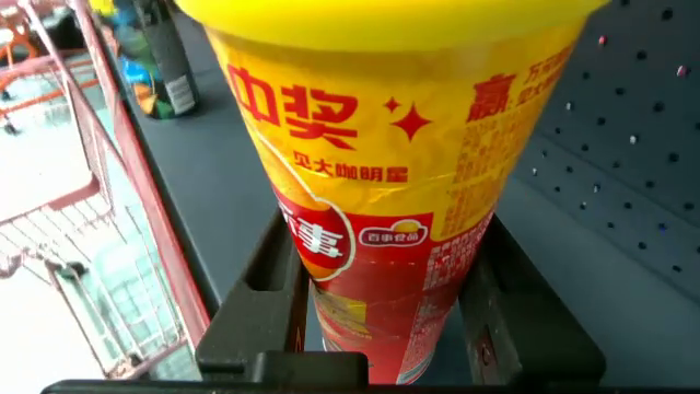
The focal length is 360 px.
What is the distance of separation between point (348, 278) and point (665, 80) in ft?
0.81

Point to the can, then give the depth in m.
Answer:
(382, 208), 0.065 m

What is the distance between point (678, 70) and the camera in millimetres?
211

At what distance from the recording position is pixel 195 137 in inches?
14.66

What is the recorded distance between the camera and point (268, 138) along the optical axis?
0.06 m

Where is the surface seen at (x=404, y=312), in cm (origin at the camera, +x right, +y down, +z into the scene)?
(1.4, 3.0, 9.5)

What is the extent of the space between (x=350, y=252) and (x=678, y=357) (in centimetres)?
27.8

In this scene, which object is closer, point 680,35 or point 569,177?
point 680,35

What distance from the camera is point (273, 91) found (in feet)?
0.17

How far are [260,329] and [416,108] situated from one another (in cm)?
5.6

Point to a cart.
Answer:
(66, 241)

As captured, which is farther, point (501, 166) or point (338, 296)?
point (338, 296)

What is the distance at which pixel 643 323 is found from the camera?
0.25 metres

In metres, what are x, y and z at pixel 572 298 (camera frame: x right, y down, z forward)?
(0.159, 0.073, 0.261)

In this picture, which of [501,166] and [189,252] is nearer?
[501,166]

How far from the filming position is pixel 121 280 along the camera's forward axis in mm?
1272

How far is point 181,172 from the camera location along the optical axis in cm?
33.6

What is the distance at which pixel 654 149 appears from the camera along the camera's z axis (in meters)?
0.24

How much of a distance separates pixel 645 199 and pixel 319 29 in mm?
301
